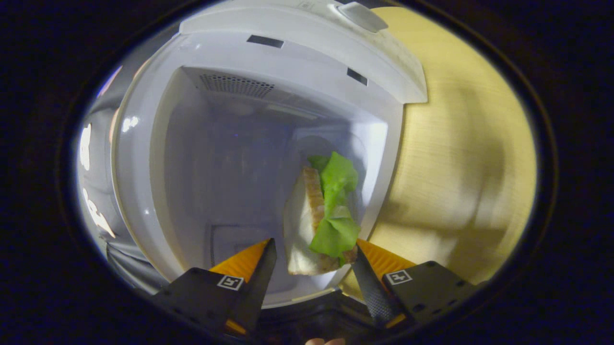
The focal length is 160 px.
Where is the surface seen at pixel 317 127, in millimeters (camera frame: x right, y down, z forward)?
(15, -82, 221)

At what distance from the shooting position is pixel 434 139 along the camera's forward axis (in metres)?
0.121

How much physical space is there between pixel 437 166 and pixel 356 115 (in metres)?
0.104

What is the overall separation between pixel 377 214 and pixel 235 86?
0.648ft

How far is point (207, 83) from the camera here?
0.077 metres

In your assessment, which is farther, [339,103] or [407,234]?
[407,234]

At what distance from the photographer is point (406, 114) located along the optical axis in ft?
0.487

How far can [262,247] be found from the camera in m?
0.120

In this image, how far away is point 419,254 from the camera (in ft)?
0.381

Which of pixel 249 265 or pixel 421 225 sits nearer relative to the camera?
pixel 249 265

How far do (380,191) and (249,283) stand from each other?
148mm

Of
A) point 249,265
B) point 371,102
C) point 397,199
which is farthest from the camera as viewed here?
point 397,199

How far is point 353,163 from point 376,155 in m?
0.029

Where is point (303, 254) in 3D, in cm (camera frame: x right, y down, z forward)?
(-0.4, 7.6, 11.5)

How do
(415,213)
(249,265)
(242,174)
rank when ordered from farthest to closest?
(242,174), (415,213), (249,265)

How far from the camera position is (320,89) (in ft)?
0.294

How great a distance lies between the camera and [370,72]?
92 millimetres

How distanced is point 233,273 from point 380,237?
17.0 cm

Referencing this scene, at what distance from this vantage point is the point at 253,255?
104mm

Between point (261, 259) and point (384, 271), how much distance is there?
0.292 feet

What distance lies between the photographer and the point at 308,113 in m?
0.159

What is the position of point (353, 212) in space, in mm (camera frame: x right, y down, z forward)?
(45, 42, 146)

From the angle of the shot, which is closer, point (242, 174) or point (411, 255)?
point (411, 255)
